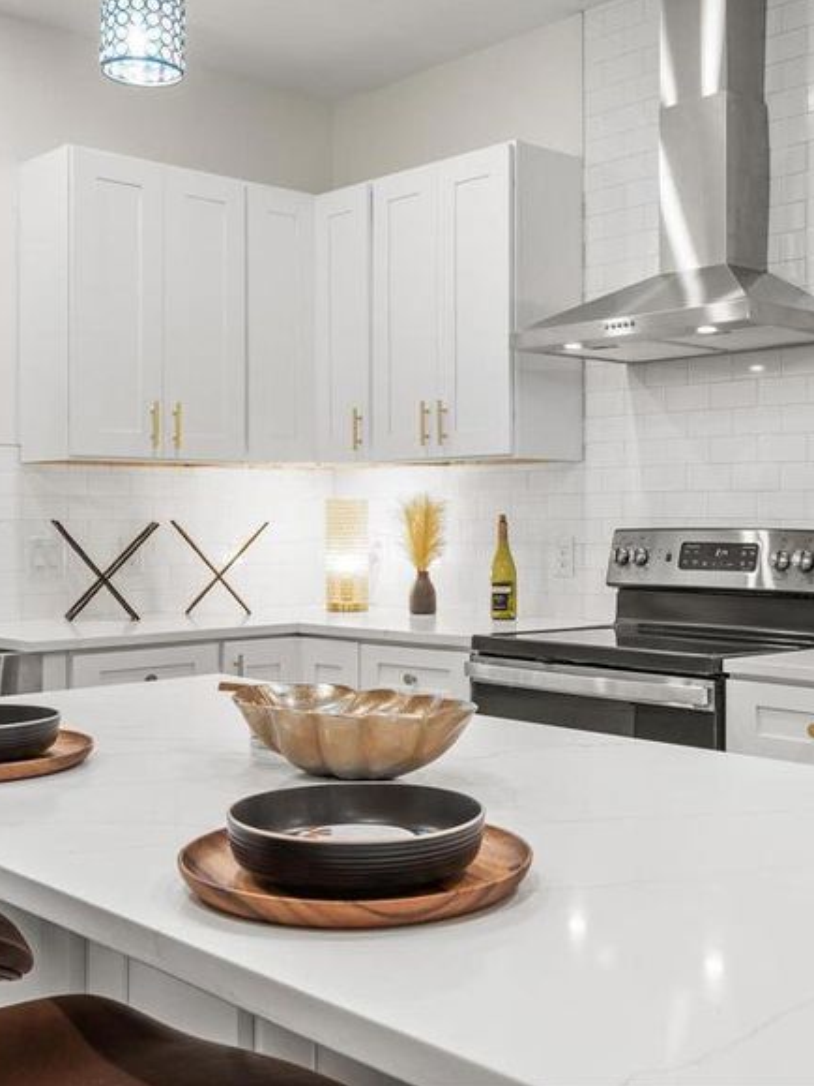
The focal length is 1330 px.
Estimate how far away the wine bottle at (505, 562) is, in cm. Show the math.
Edges: (503, 513), (503, 623)
True size ≈ 37.5 cm
Size in the image = 623 - 513 = 110 px
Distance from the camera = focal length * true size / size in the image = 1330 * 37.5 / 110 = 453.4 cm
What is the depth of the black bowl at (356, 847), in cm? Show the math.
Edges: (227, 839), (482, 839)
True size ≈ 21.5 cm
Size in the image = 482 - 227 = 255 px
Distance from the camera = focal length * true size / size in the image = 1330 * 21.5 / 255 = 112.1 cm
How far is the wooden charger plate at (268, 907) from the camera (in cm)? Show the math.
Edges: (179, 878), (528, 875)
True size ≈ 28.8 cm
Size in the image = sqrt((528 - 179)^2 + (878 - 875)^2) = 349 px
Distance from the camera = focal length * true size / size in the image = 1330 * 28.8 / 349 = 109.8 cm
